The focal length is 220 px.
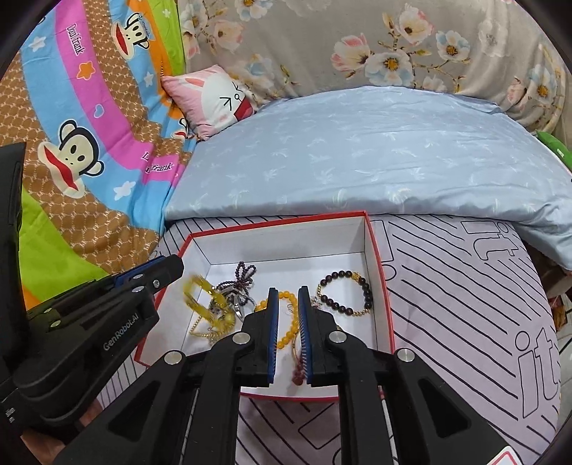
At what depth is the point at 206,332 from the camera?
0.235 metres

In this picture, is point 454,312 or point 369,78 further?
point 369,78

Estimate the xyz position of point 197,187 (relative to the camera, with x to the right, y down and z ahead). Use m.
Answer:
(-0.198, -0.116, 0.449)

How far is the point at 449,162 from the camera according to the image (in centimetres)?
31.7

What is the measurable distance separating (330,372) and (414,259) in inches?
8.81

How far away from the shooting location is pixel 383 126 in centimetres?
47.8

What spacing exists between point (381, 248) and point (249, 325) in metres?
0.222

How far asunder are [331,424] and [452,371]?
0.122 metres

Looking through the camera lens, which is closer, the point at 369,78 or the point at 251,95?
the point at 369,78

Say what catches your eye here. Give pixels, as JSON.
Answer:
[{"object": "yellow bracelet", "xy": [200, 289]}, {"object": "dark red bead bracelet", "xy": [298, 376]}, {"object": "orange bracelet", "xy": [289, 322]}]

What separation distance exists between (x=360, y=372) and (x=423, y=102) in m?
0.922

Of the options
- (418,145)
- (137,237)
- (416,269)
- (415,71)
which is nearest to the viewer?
(416,269)

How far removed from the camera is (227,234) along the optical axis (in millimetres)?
272

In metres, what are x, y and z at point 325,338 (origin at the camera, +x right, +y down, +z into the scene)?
(0.015, 0.037, 0.078)

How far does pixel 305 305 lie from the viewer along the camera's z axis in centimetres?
10.3

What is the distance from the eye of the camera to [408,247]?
0.829 feet

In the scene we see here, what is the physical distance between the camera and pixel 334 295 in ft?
0.771

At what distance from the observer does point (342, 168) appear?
0.364 m
